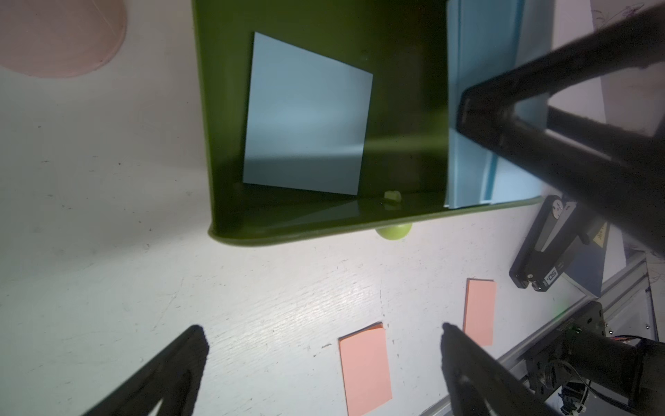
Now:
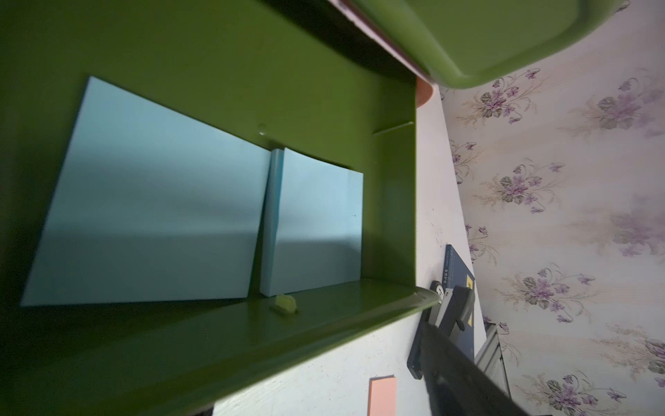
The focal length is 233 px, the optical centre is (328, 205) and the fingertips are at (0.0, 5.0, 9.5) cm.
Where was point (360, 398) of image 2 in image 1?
[457, 292]
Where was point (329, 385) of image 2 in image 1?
[427, 276]
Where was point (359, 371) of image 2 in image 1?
[456, 270]
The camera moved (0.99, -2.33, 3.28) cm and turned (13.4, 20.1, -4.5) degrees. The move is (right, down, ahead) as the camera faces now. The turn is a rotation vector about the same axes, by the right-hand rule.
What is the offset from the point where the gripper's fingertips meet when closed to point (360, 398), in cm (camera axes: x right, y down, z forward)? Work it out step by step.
Same point in image 1: (457, 292)
Lens distortion: small, but non-square pixels can throw off triangulation
Depth by eye ≈ 25.7 cm
Right of the camera ≈ 3.5 cm
Down from the camera ≈ 20.0 cm
Offset = (right, down, depth) - fingertips = (3.5, 20.0, 25.7) - (0.0, 5.0, 9.5) = (3.5, 15.0, 16.2) cm
Between the fingers? no
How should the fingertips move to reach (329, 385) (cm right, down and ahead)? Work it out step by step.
Same point in image 1: (427, 276)
Lens distortion: small, but non-square pixels can throw off triangulation
Depth by eye ≈ 23.2 cm
Right of the camera ≈ 0.1 cm
Down from the camera ≈ 16.8 cm
Offset = (right, down, depth) - fingertips = (0.1, 16.8, 23.2) - (0.0, 5.0, 9.5) = (0.1, 11.8, 13.7) cm
Between the fingers? no
